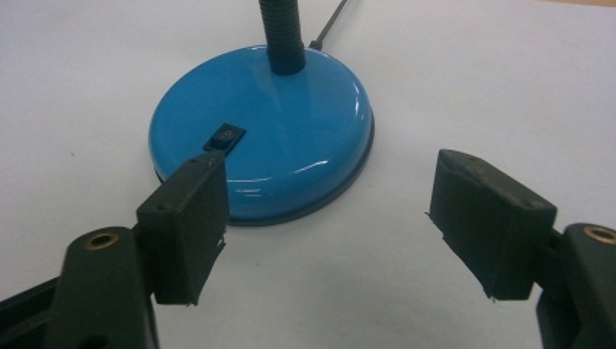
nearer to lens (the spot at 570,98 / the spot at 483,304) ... the spot at 483,304
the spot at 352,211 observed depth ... 6.8 inches
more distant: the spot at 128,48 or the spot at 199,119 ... the spot at 128,48
